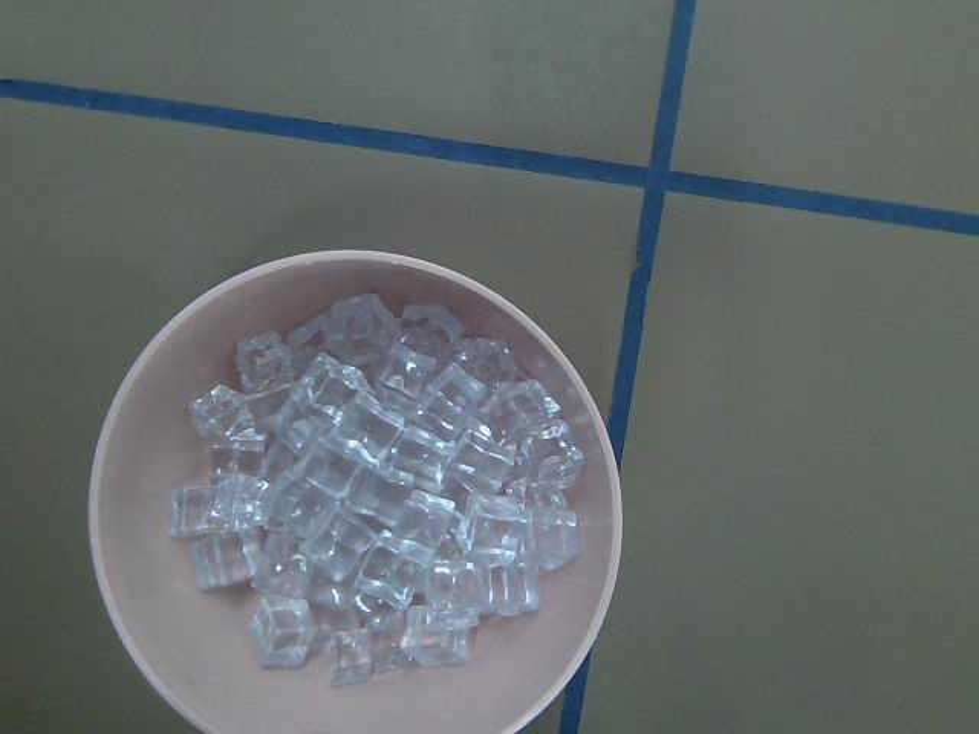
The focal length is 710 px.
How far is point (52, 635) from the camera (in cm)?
37.2
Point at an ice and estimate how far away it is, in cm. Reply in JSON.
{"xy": [225, 558], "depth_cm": 31.2}
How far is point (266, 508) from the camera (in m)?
0.307
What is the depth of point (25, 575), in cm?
37.2
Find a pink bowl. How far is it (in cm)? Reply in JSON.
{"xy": [185, 635], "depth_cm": 29.5}
